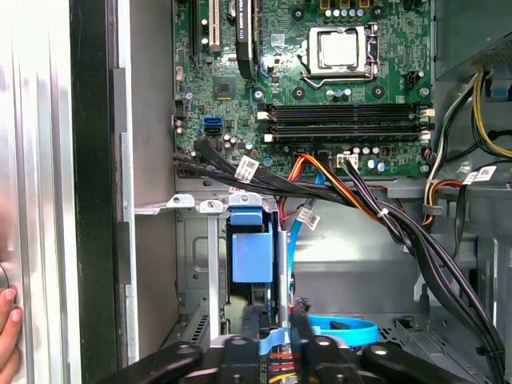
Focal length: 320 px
To grasp the blue block @ x=253, y=248, what opening width is needed? In cm, please. 2.1
Estimate how far from the lens the blue block @ x=253, y=248 is. In cm, please. 16.7
How far from the camera would you say the green motherboard @ x=210, y=88 is? In cm, please. 30.4
